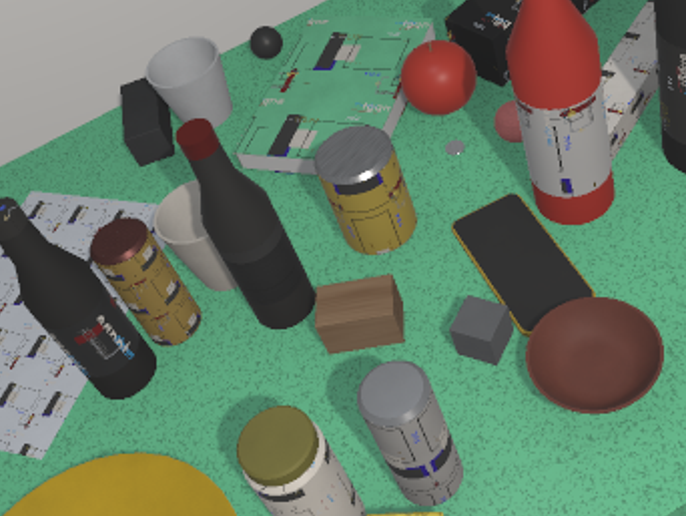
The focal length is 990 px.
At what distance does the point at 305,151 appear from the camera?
104.0 centimetres

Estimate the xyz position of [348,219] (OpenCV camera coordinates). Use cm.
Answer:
(0.5, -3.5, 92.4)

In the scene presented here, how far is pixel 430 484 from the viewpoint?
75.5 cm

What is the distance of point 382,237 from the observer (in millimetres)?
937

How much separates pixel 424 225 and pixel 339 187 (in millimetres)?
119

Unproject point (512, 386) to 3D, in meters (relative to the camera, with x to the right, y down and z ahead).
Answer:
(0.142, 0.107, 0.830)

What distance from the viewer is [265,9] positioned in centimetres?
129.6

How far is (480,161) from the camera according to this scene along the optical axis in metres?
1.000

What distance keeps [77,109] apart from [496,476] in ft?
2.498

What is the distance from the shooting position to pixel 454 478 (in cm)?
77.1

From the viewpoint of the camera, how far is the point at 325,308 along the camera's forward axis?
2.883ft

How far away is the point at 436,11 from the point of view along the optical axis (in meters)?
1.175

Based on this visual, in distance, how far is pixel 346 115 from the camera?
105.9 cm

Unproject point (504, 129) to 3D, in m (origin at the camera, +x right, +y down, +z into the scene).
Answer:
(0.161, -0.128, 0.978)
